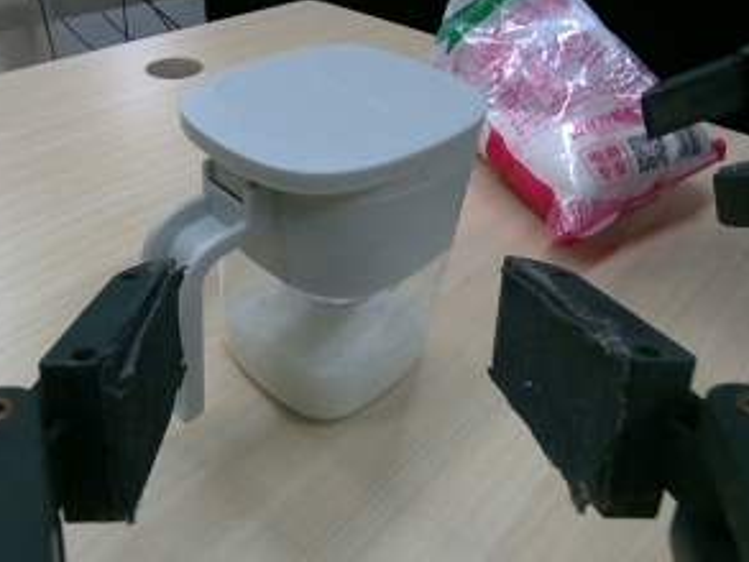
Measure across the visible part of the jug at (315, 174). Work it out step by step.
Actual size ≈ 12.9 cm
Opposite edges: (262, 387), (349, 45)
Size in pixels = √((349 − 262)² + (387 − 45)²) = 353 px
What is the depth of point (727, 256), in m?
0.299
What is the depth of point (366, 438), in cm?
20.7
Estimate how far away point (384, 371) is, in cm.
20.6
